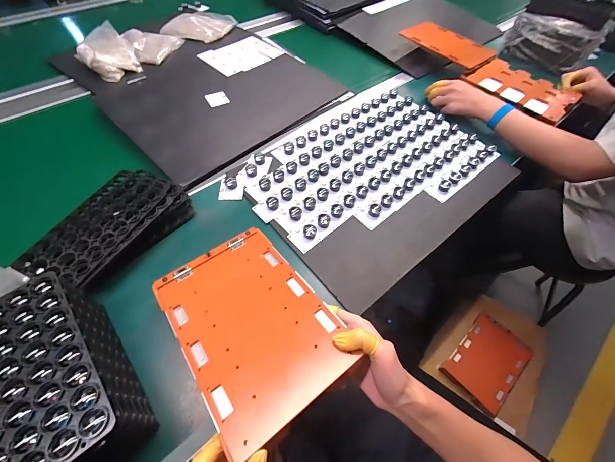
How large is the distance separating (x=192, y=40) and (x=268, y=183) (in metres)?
0.592

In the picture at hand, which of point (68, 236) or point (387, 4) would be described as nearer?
point (68, 236)

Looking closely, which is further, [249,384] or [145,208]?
[145,208]

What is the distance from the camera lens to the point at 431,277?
1.004m

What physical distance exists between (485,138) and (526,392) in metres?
1.059

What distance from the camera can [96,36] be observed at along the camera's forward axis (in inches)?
28.07

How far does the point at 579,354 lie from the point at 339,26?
139.4cm

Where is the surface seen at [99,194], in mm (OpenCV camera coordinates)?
(-329, -58, 453)

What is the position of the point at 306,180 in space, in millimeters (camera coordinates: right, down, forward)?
(-1, -97, 544)

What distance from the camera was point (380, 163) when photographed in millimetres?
584

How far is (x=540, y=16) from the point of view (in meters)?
0.759

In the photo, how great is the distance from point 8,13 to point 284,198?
1.172 m

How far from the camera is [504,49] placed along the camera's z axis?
0.861 m

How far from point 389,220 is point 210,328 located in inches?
13.28

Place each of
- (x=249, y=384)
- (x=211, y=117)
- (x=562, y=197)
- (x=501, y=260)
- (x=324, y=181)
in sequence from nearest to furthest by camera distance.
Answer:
(x=249, y=384)
(x=324, y=181)
(x=211, y=117)
(x=562, y=197)
(x=501, y=260)

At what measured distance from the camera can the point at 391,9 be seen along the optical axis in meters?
0.985

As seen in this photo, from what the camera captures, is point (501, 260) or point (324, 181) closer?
point (324, 181)

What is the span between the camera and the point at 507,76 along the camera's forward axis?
757 millimetres

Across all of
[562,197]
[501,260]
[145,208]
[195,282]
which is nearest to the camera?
[195,282]

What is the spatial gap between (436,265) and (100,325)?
0.966 meters

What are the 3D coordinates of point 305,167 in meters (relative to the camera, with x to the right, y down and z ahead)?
(-0.004, -0.127, 0.569)

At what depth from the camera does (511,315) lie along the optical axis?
100.6 centimetres

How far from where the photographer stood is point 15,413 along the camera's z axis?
25.1 centimetres
